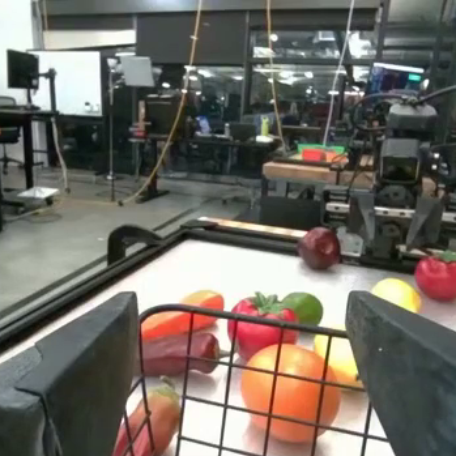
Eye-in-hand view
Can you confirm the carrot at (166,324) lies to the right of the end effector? No.
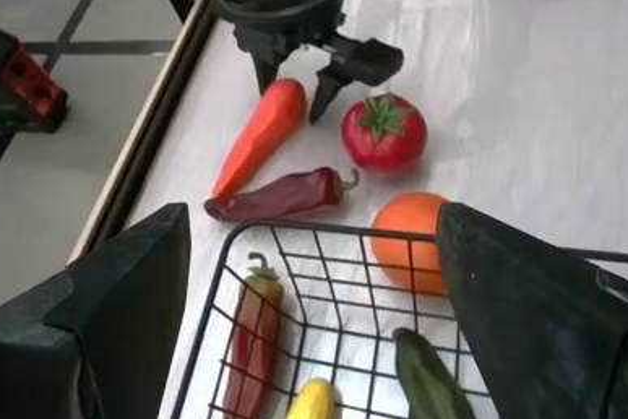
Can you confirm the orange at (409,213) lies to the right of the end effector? Yes.
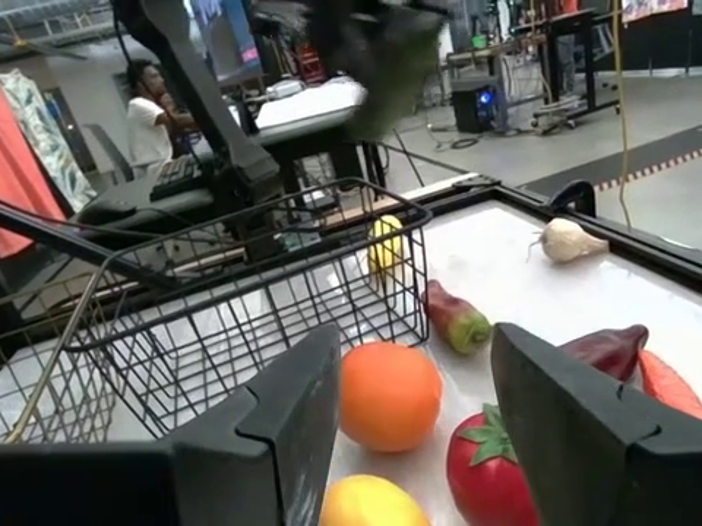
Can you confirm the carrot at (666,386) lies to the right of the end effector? Yes.
